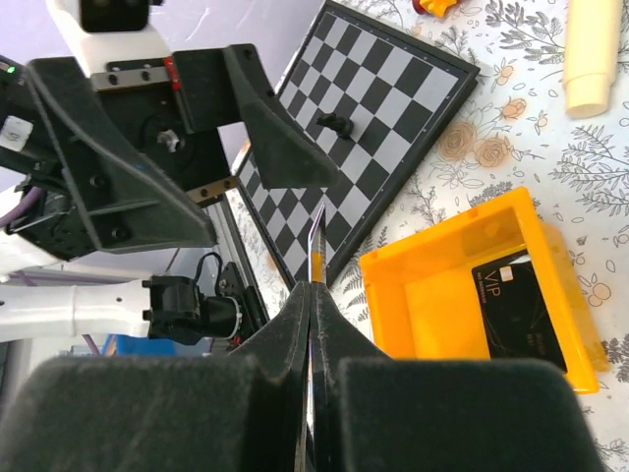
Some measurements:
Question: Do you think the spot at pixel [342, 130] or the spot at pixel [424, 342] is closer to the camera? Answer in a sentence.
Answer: The spot at pixel [424, 342] is closest.

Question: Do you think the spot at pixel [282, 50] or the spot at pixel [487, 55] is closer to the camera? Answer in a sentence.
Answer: The spot at pixel [487, 55] is closest.

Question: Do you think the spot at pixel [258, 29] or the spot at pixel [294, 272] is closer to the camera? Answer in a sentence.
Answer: The spot at pixel [294, 272] is closest.

